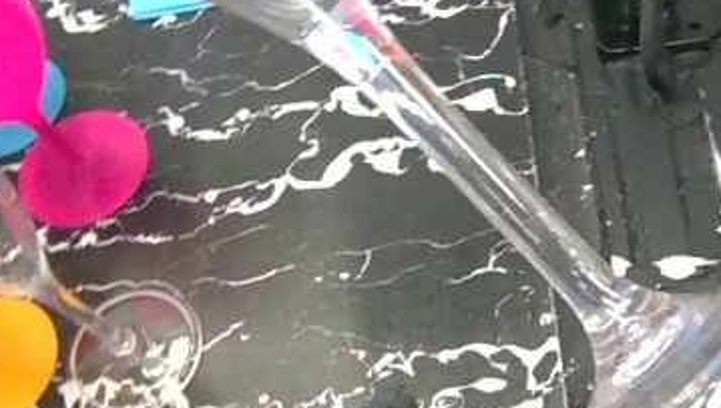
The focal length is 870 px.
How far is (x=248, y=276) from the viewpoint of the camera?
0.467 metres

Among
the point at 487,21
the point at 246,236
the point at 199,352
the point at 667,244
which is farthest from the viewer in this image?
the point at 487,21

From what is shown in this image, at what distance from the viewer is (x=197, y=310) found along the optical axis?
464 mm

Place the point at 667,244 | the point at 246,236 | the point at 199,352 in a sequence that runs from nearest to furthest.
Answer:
the point at 667,244 → the point at 199,352 → the point at 246,236

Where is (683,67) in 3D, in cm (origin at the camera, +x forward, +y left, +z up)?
(46.4, -17.8, 7.6)

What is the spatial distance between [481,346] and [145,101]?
253 millimetres

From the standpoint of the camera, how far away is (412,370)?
418 millimetres

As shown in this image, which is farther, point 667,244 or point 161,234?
point 161,234

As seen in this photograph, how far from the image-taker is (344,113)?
0.505 m

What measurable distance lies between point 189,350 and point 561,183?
0.208 m

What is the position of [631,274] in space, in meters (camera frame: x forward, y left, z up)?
(0.416, -0.135, -0.034)

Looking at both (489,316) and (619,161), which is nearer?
(489,316)

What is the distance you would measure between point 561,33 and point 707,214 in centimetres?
14.3

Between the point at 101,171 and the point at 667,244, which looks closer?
the point at 667,244

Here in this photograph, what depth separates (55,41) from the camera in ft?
1.917

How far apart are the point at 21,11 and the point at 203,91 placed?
5.11 inches

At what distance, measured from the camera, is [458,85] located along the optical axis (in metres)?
0.496

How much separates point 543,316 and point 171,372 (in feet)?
0.611

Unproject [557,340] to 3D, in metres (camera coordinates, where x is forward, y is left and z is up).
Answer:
(0.406, -0.095, -0.065)

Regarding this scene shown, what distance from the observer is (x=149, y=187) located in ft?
1.676

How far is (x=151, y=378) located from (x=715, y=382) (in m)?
0.375

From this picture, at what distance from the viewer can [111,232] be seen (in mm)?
502

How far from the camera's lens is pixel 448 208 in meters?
0.457
